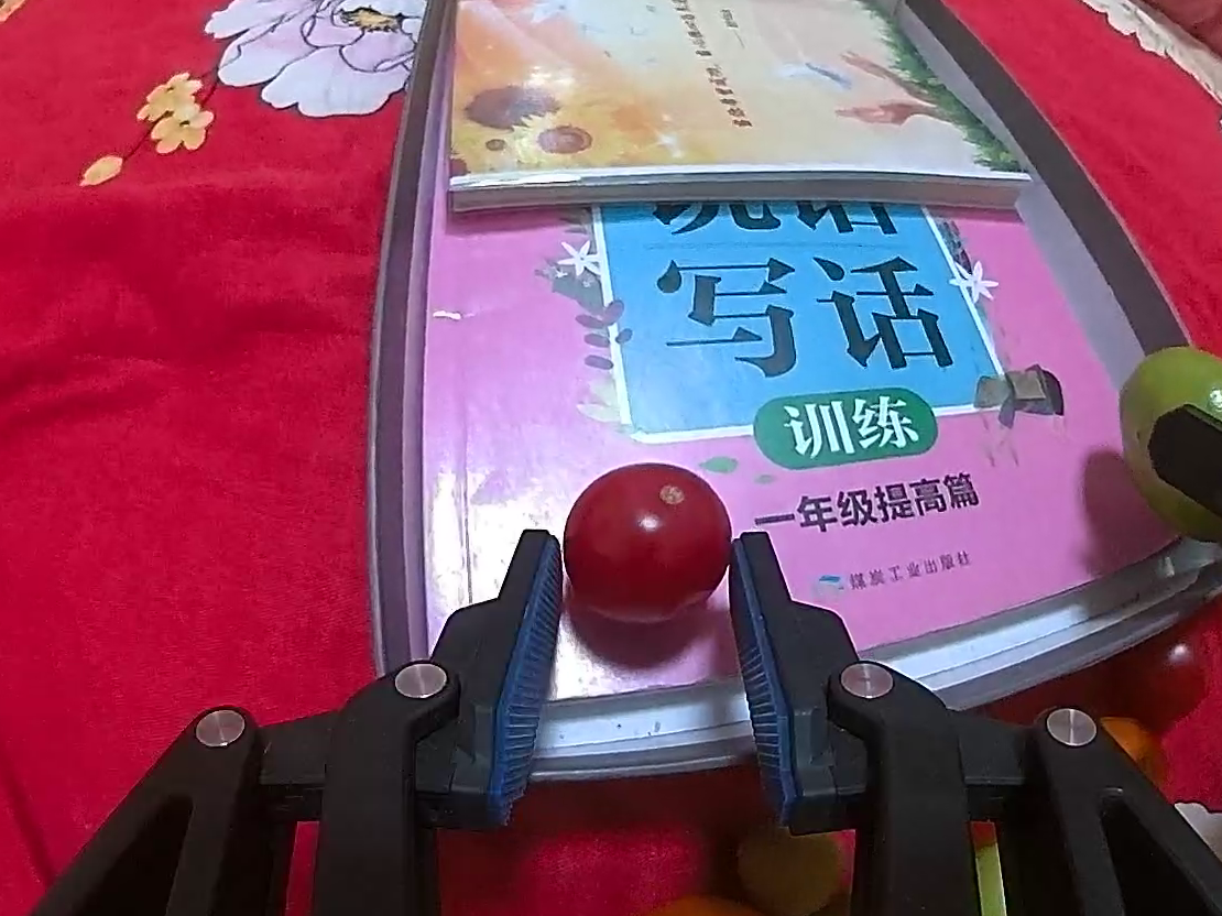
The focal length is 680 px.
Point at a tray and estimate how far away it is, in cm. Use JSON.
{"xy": [401, 328], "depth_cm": 14.2}
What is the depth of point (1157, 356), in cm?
13.9
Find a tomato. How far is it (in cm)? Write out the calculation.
Position in the image: (645, 543)
Endpoints: (647, 462), (647, 624)
Size in the image = 624 - 462 = 162 px
Physical size ≈ 2.9 cm
Depth = focal length × physical size / size in the image = 680 × 2.9 / 162 = 12.2 cm
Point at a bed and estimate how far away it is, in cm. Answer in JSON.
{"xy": [79, 394], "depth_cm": 14.7}
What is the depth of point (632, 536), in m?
0.112
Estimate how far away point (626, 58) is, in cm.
22.6
